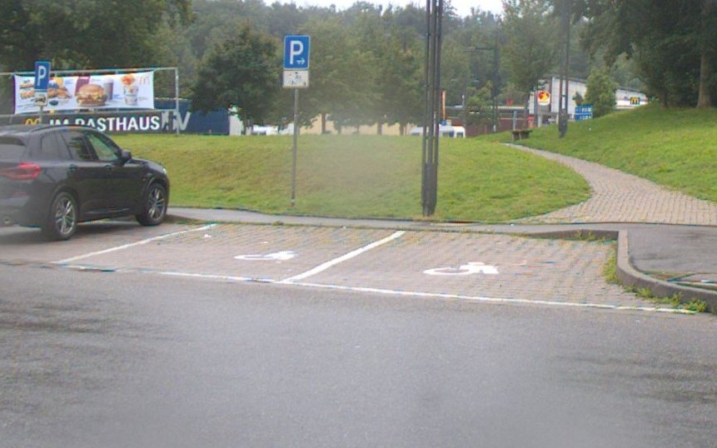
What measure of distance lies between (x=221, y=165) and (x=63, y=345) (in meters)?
21.0

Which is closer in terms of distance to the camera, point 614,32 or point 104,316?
point 104,316

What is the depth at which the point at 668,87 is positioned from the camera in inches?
2061

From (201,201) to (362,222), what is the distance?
23.7ft

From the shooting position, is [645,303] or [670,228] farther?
[670,228]

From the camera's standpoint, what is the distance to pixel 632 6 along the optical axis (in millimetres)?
48141

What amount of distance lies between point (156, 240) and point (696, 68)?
92.9ft

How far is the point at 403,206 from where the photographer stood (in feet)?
82.5

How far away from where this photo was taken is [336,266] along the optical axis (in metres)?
16.4

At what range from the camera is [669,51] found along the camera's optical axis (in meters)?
47.7

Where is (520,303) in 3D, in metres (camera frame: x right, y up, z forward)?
(1.49, -0.71, 12.46)

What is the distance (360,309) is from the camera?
40.7 feet

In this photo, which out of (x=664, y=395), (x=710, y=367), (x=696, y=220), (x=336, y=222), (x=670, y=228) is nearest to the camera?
(x=664, y=395)

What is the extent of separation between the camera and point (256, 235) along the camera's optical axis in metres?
21.0

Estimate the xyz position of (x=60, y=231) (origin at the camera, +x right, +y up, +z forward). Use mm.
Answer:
(-4373, -82, 20801)

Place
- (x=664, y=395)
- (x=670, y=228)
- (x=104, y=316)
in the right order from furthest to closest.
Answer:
(x=670, y=228), (x=104, y=316), (x=664, y=395)

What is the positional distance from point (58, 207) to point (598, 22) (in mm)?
38708

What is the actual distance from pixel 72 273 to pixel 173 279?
158 centimetres

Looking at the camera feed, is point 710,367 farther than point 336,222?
No

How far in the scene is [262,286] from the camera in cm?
1407

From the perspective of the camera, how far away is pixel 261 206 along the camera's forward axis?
25790 millimetres

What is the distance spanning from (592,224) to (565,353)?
10.7m

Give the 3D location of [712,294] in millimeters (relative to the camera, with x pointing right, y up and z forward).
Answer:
(3161, -613, 11837)
